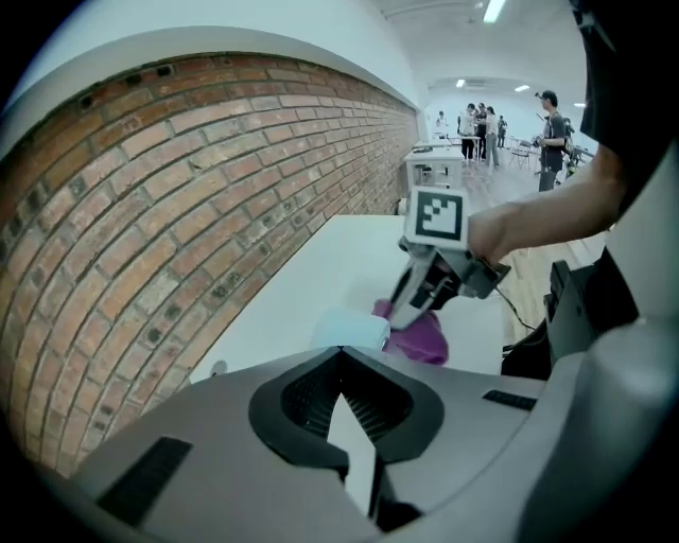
- Point (428, 335) and point (206, 322): distance in centimeters? Leave out the unit.
= 50.3
- For this image, determine the depth of point (305, 297). (Unit: centimeters) Leave out the unit.
= 41.1
- Okay, point (206, 322) versus point (428, 335): which one's closer to the camera?
= point (428, 335)
- Estimate the distance between the camera and point (222, 216). (Unit: centimeters) Leave out the unit.
= 35.4
- Which is the more distant of point (323, 130) and point (396, 186)?
= point (396, 186)
- distance from camera to point (223, 156) in centimeters? Leave out the unit.
= 31.2
- need distance point (396, 186) to point (223, 156)
(Unit: centimeters) Leave out the unit.
= 160.0
- how far between point (323, 130) and point (222, 216)
(Unit: centimeters) Leave out the unit.
= 57.5
